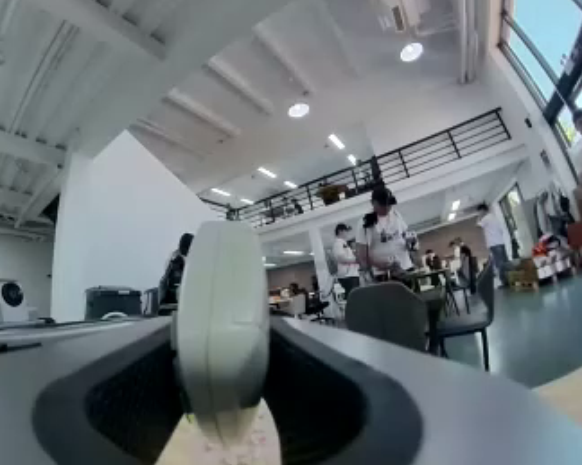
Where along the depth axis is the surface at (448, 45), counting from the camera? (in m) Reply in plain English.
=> From the lens, the surface at (448, 45) is about 5.022 m away.
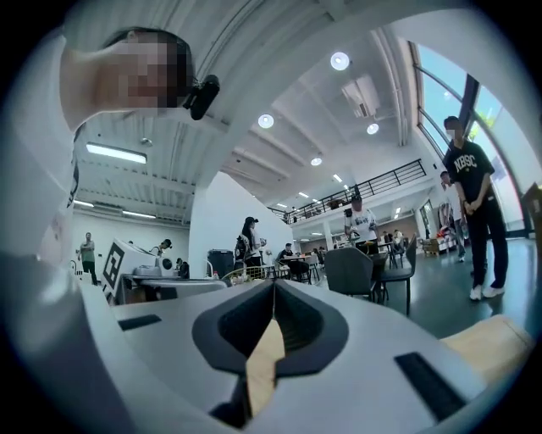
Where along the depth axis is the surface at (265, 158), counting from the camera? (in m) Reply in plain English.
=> From the lens, the surface at (265, 158) is about 5.861 m away.
